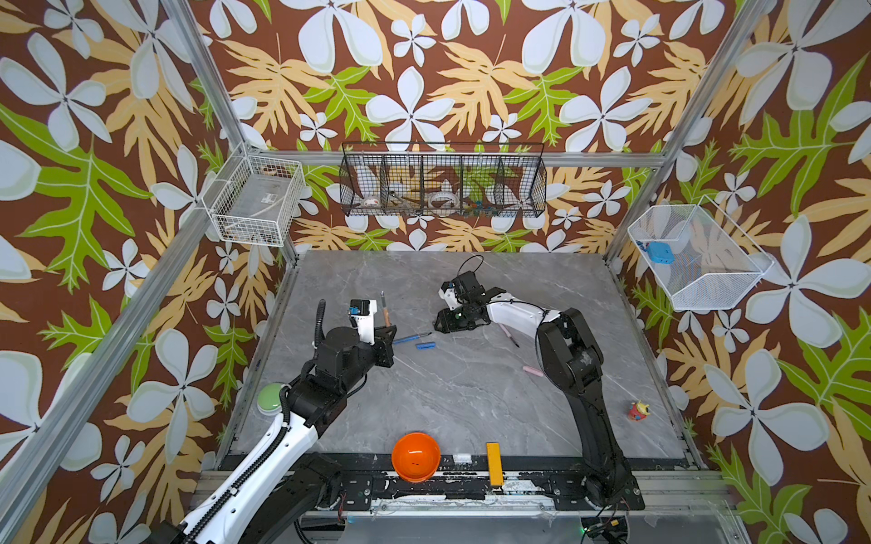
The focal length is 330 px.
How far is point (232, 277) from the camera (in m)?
0.907
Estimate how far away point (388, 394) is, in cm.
90.7
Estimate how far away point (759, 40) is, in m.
0.703
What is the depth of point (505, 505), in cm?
74.3
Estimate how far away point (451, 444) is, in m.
0.826
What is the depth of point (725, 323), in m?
0.759
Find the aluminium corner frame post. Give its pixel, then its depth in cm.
(745, 31), 71.3 cm
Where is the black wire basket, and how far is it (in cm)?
(384, 180), 98.5 cm
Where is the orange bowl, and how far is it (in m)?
(416, 456), 0.792 m
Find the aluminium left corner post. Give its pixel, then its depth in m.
(228, 109), 0.844 m
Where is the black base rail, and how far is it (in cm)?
(336, 480), 67.0 cm
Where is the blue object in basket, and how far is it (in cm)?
(658, 251), 87.2 cm
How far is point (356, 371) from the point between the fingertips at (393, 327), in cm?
16.9
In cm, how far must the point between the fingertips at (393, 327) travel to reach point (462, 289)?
21.6
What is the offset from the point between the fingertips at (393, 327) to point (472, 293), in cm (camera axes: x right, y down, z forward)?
19.1, -7.7, 8.4
